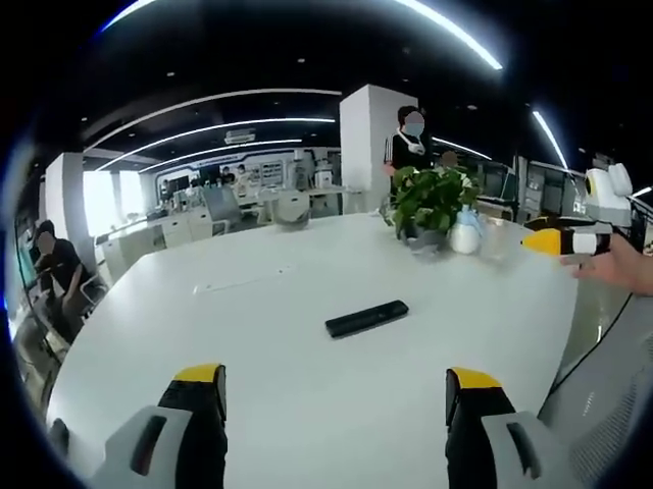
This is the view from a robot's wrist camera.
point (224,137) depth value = 3.79 meters.
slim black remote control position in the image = (366,318)
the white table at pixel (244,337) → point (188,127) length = 4.81 meters.
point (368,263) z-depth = 0.58 meters.
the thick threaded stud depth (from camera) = Not in frame.
